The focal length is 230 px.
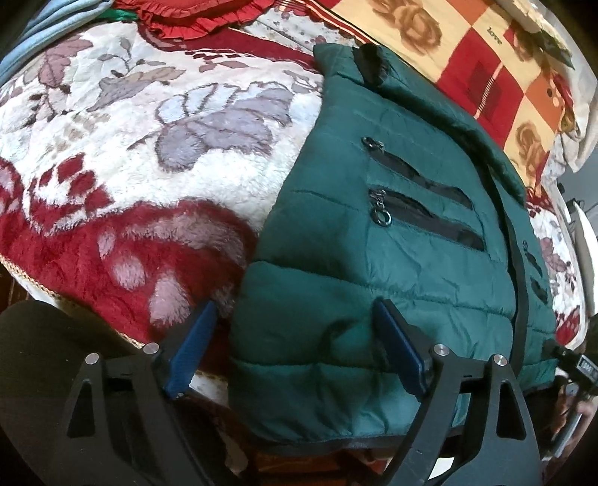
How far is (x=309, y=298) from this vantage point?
96 millimetres

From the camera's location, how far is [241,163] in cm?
13.2

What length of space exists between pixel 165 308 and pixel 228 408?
0.197ft

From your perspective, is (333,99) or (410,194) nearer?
(410,194)

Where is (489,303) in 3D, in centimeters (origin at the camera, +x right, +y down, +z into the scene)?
(13.3, 4.0, 11.3)

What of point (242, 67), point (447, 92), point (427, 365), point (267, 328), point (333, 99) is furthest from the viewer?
point (447, 92)

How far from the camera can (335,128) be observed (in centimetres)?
14.0

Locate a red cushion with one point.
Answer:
(194, 14)

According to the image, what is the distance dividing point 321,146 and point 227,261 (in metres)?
0.085

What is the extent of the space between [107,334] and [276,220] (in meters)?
0.115

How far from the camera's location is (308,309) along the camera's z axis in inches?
3.70

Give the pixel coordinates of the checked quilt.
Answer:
[467, 56]

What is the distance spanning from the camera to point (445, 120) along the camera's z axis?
20.7 centimetres

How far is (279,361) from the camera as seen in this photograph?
0.085 metres

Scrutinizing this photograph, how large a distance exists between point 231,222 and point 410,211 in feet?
0.351

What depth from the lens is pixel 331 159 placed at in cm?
12.6

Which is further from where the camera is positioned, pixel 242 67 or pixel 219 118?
pixel 242 67

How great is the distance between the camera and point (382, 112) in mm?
179

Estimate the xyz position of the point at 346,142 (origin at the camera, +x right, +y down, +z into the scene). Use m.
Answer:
(0.033, -0.067, 0.137)

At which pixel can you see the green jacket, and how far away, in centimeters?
(392, 243), 11.6 centimeters
